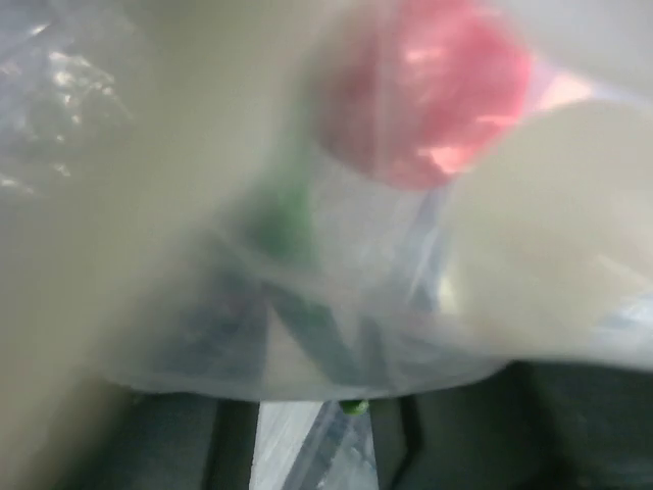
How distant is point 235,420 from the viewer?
0.082m

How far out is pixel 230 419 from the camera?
0.078 meters

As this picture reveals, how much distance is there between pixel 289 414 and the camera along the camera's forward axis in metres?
0.184

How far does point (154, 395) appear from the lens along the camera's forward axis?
42mm

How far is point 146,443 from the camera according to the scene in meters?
0.048

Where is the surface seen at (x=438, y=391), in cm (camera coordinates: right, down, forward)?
(1.4, 1.9, 5.2)

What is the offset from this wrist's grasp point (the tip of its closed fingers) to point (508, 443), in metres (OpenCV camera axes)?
(0.022, 0.002, -0.108)

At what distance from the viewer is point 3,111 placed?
0.087 meters

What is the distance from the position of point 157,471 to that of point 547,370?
0.048 metres

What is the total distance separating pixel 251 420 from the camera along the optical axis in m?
0.102

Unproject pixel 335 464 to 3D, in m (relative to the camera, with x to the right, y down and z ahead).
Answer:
(0.004, 0.127, 0.232)

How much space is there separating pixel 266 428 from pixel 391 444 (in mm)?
102

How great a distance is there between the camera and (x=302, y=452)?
7.90 inches

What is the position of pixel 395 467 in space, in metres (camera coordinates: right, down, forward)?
(0.014, 0.045, 0.081)

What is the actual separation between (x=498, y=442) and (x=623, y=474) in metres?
0.015

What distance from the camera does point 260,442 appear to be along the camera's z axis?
16.9 centimetres

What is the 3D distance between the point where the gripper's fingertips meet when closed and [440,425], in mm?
98
